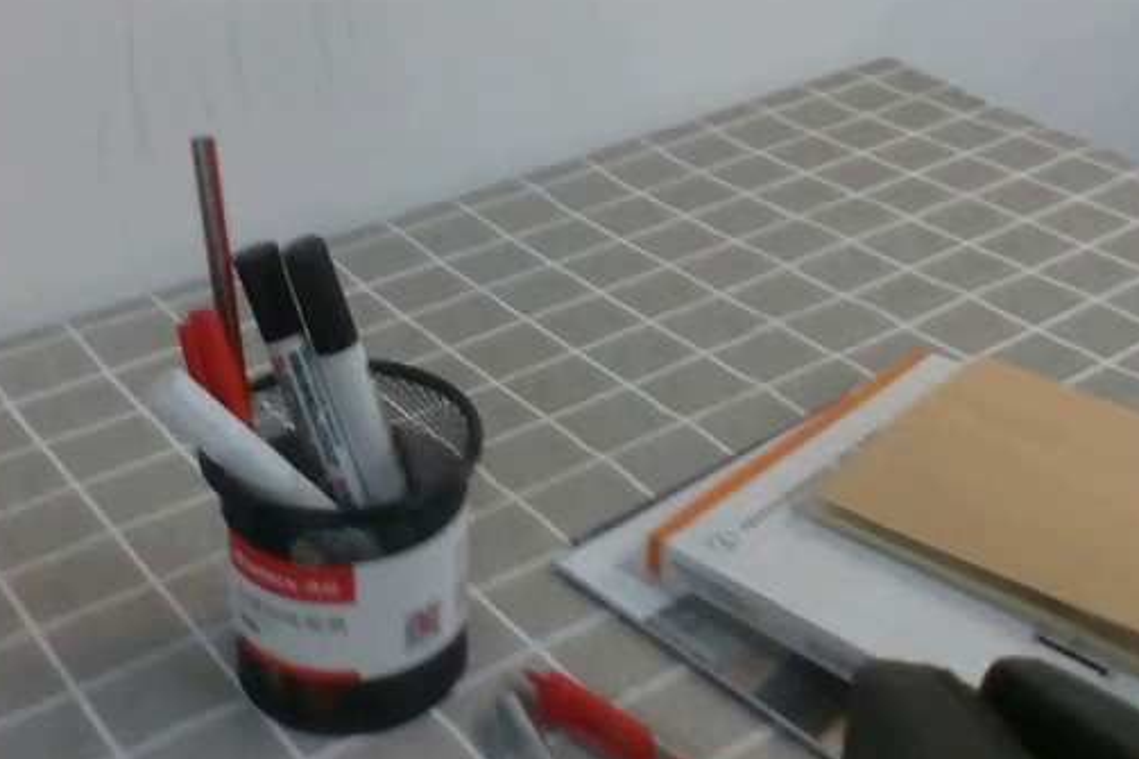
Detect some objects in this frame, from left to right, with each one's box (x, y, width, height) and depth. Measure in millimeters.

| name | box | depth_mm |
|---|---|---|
| white marker | [147, 369, 188, 141] | 404 |
| red marker | [188, 308, 66, 118] | 430 |
| black mesh pen holder | [199, 360, 283, 374] | 432 |
| white marker | [235, 242, 134, 266] | 438 |
| white marker | [285, 236, 123, 269] | 438 |

